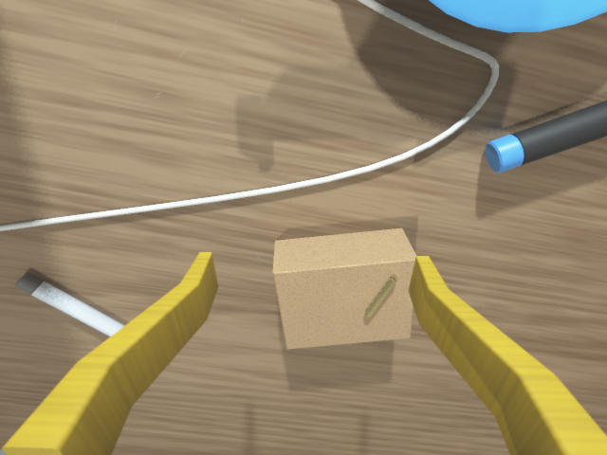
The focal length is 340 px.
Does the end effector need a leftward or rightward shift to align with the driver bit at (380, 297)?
right
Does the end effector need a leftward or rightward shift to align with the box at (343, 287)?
right
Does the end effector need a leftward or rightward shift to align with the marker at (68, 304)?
left
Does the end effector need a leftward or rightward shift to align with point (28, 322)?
left
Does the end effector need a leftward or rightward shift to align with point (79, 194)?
left
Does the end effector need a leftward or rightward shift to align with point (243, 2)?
left
